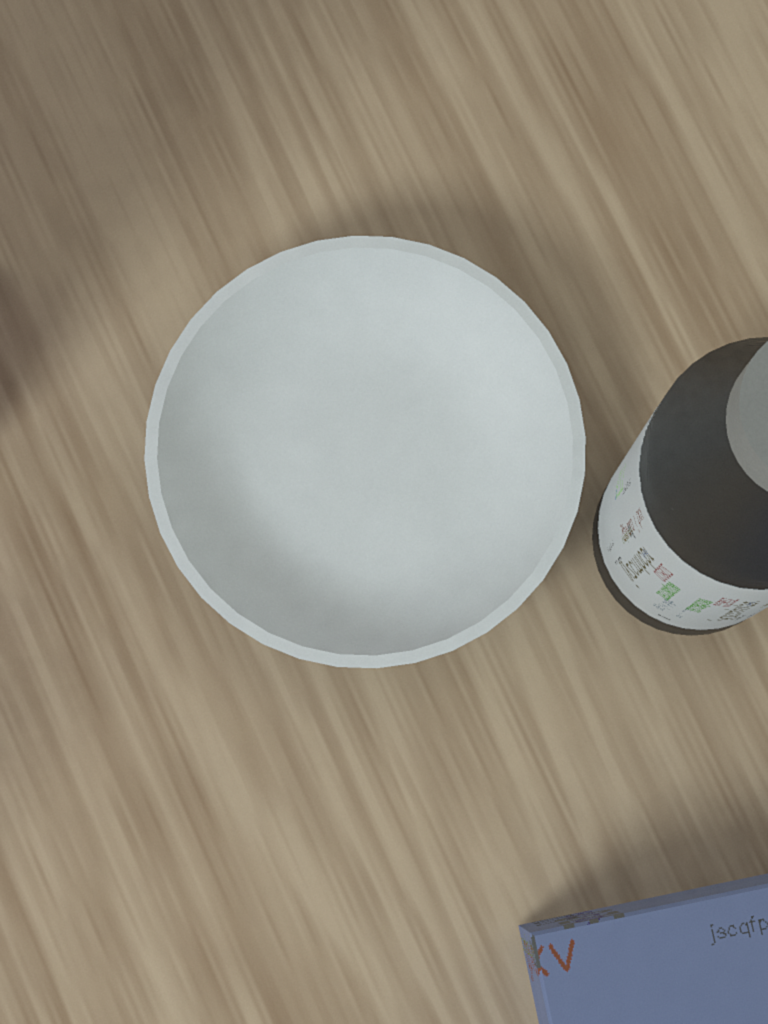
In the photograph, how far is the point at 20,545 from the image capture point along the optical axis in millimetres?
480

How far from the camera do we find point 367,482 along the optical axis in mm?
478

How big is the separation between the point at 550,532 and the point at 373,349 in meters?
0.07

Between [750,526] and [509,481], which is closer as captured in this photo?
[750,526]

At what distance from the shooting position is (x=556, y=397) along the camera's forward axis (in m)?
0.47

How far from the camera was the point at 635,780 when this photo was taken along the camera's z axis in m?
0.47

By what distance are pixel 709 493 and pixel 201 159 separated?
195mm

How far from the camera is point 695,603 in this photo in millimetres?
421

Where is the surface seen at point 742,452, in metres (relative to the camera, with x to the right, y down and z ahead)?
(0.063, -0.010, 0.337)

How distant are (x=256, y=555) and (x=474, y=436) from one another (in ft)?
0.20

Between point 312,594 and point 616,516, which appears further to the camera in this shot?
point 312,594

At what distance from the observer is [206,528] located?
0.47m

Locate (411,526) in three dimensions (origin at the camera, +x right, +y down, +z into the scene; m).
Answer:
(0.007, 0.004, 0.476)

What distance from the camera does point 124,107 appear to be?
499 millimetres

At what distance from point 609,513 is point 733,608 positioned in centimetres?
4.0

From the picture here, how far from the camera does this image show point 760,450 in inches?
12.99

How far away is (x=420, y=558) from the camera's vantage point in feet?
1.56

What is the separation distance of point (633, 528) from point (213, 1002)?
0.512 feet

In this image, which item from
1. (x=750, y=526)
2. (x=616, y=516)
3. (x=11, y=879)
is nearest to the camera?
(x=750, y=526)

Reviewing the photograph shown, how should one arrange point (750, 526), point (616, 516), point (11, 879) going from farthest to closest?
point (11, 879) → point (616, 516) → point (750, 526)

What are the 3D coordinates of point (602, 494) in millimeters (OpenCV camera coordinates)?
(55, -4, 481)

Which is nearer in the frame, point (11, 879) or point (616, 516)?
point (616, 516)

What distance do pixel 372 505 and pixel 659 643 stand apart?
0.08 meters
